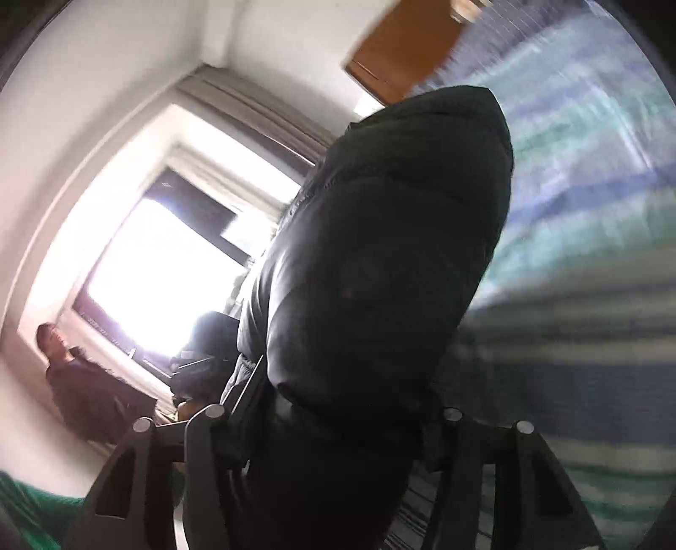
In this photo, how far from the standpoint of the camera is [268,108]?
190.8 cm

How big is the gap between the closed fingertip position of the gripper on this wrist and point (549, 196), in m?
0.308

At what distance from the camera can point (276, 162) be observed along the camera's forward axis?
2.055 metres

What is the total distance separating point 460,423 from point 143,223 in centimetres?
330.0

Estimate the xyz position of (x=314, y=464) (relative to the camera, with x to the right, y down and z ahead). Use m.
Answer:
(-0.007, 0.062, 0.081)

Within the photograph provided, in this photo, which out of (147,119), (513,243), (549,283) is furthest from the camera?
(147,119)

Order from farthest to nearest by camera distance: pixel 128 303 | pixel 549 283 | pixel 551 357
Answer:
pixel 128 303 > pixel 549 283 > pixel 551 357

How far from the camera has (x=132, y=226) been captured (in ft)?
7.465

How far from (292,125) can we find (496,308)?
2439mm

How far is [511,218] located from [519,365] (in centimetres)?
20.7

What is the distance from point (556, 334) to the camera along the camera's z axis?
0.128 metres

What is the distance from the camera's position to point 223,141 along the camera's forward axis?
6.602 feet

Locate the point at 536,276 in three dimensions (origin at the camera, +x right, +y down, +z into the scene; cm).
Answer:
(17.6, -1.5, 17.7)

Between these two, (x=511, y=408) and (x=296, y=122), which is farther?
(x=296, y=122)

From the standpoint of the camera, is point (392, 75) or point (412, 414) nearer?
point (412, 414)

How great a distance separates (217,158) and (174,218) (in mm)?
843

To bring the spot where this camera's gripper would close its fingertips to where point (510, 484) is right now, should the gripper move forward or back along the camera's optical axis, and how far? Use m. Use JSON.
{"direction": "back", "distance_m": 0.077}

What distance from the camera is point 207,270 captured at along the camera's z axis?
267.3 centimetres

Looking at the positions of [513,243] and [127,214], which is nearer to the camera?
[513,243]

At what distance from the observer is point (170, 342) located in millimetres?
2411

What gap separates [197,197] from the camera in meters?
2.612

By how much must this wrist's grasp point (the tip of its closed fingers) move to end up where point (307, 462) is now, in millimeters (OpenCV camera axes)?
(-11, 25, -48)

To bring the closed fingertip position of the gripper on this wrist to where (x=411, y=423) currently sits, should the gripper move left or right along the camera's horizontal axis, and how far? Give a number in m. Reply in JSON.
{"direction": "right", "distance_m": 0.028}

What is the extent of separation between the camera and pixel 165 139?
82.83 inches

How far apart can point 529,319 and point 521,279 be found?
5.1cm

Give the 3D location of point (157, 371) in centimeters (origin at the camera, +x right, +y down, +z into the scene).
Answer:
(-178.3, 77.4, 211.5)

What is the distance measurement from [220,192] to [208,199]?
25.1 centimetres
